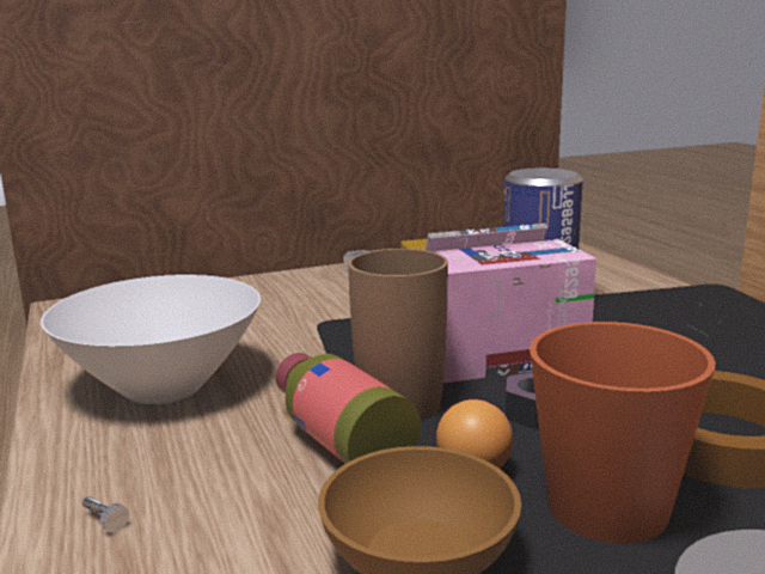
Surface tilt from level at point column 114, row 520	89°
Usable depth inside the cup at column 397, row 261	98mm
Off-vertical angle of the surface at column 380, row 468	18°
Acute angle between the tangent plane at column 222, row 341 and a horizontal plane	58°
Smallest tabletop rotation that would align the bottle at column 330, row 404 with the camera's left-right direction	56°
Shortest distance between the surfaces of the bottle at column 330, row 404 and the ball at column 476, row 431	10mm
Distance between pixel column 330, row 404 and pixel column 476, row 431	84mm
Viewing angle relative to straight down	72°
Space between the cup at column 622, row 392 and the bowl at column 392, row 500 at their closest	25mm
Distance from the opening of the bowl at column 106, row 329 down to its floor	61mm
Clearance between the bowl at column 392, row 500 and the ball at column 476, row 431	17mm
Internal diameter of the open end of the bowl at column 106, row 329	145mm
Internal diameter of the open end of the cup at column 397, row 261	60mm
